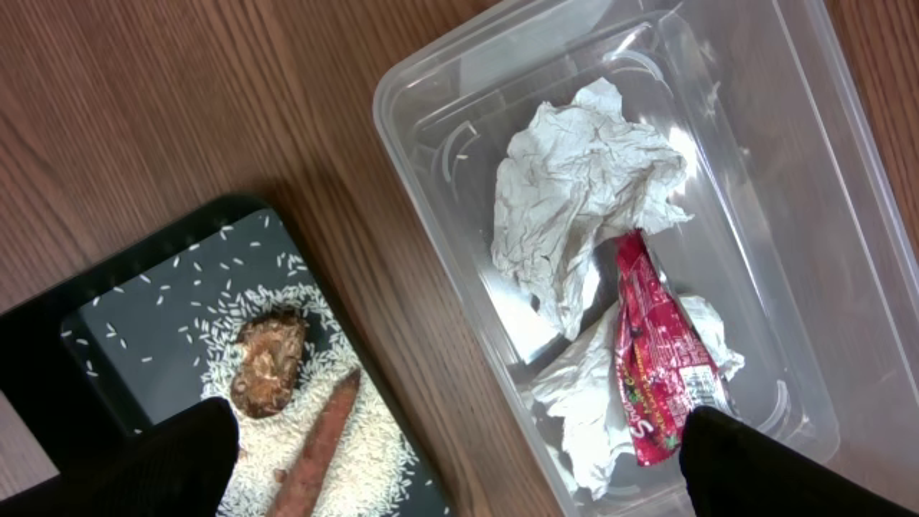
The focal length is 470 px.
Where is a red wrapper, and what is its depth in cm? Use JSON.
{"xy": [665, 366], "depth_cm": 27.2}
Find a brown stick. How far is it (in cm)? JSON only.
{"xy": [302, 488], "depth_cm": 28.7}
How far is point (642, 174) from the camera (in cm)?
28.1
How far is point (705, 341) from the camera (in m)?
0.28
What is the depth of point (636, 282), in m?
0.26
